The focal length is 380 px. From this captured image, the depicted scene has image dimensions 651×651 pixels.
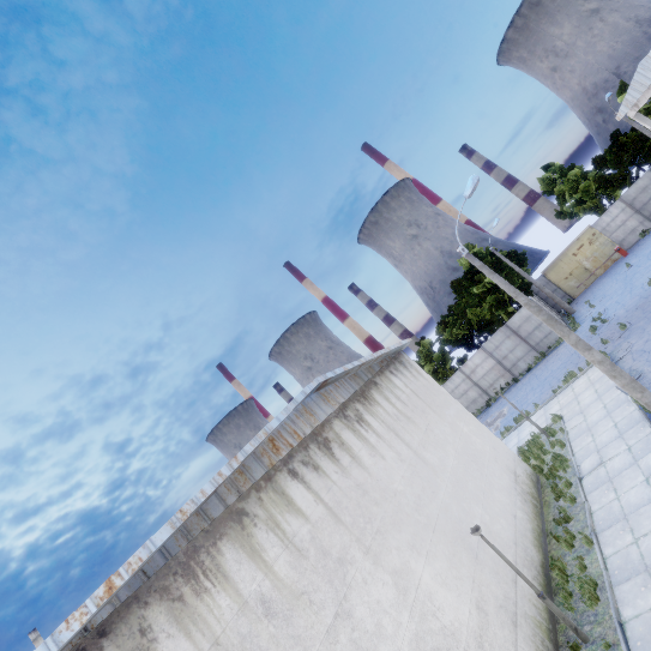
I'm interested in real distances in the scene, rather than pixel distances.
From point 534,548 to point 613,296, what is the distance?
22.5 m

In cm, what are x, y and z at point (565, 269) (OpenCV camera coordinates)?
(2297, -541, 3630)

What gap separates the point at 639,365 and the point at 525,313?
46.9 ft

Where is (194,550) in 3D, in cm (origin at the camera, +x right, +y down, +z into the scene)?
(-217, 374, 654)

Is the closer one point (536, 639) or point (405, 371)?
point (536, 639)

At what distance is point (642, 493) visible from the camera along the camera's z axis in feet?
37.0

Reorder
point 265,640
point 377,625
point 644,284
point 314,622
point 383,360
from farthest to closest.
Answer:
1. point 644,284
2. point 383,360
3. point 377,625
4. point 314,622
5. point 265,640

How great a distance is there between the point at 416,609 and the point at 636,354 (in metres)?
16.7

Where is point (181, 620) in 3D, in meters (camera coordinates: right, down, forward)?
(-2.08, 4.28, 5.74)

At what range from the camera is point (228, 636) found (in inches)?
234

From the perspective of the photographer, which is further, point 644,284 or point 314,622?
point 644,284

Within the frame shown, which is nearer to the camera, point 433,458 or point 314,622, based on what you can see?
point 314,622

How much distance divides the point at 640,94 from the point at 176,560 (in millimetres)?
26936

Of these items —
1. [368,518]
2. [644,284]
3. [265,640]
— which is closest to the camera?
[265,640]

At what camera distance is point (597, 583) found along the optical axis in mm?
10165

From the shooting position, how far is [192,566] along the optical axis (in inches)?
250

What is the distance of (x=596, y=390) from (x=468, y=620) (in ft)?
47.2

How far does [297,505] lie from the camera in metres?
8.40

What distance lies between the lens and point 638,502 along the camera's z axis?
11.1m

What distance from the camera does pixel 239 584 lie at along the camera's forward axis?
6551mm

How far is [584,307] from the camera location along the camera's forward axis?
31489mm

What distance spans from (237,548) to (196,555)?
0.78 meters

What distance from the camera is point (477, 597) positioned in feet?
30.9
